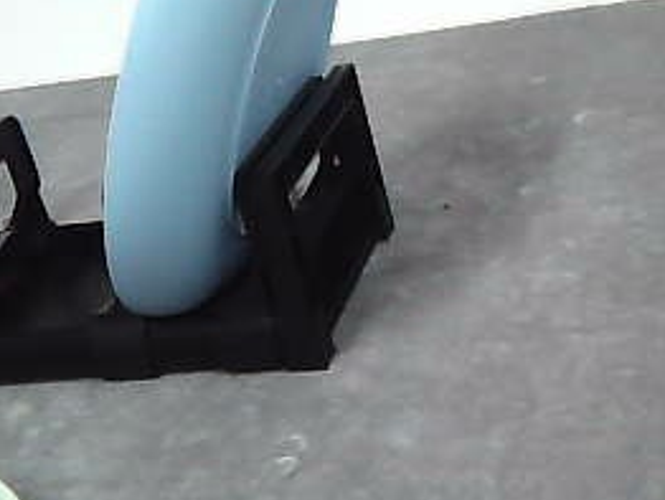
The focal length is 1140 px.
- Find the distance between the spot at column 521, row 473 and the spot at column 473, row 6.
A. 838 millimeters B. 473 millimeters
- B
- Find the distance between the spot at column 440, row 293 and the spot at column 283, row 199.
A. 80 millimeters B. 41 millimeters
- A
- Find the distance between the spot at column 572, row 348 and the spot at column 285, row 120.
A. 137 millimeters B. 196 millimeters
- A
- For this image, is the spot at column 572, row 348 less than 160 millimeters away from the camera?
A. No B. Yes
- A
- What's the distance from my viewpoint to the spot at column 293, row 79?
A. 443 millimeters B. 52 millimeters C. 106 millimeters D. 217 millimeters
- A
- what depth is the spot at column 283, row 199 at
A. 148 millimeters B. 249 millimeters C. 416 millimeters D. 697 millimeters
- C
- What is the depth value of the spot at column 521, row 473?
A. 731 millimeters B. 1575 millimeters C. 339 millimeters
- C
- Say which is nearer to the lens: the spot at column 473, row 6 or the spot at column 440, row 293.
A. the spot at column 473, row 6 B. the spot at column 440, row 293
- B
